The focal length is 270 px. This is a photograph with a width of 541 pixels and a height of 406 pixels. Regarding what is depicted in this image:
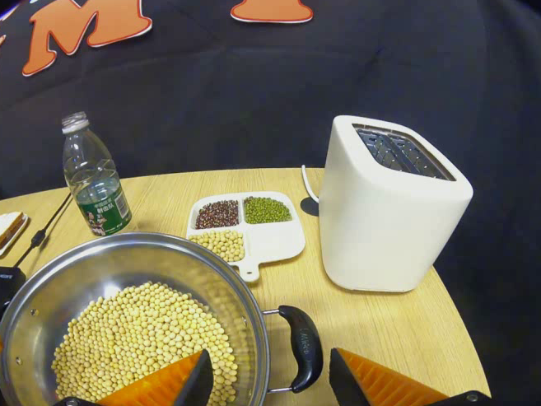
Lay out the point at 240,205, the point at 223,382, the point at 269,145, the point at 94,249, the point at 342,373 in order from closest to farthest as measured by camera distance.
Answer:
the point at 342,373
the point at 223,382
the point at 94,249
the point at 240,205
the point at 269,145

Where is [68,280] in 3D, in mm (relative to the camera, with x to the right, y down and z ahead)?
(-219, 80, 222)

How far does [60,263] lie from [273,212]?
30.4 centimetres

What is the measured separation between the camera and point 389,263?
0.255 metres

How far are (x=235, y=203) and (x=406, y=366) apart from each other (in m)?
0.355

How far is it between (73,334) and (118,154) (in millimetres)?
512

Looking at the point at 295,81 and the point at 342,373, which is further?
the point at 295,81

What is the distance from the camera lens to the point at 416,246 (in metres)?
0.238

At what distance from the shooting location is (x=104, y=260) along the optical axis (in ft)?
0.802

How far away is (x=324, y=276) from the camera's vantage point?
0.313m

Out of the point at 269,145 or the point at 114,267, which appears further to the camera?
the point at 269,145

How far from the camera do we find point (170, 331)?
0.708 ft

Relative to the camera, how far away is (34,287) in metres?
0.189

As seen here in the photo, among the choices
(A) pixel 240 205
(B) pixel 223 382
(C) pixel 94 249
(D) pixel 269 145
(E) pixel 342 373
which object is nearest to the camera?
(E) pixel 342 373

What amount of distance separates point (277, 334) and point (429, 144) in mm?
312

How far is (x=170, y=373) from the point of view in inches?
3.85

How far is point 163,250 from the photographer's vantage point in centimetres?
24.6

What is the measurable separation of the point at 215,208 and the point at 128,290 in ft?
0.687

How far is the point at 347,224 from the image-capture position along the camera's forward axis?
0.253m

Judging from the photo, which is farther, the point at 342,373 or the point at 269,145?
the point at 269,145

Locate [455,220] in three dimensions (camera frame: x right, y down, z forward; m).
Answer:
(0.176, 0.007, 0.216)

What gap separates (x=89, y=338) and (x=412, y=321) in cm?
35.4

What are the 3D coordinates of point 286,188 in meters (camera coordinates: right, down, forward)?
(0.029, -0.033, 0.507)
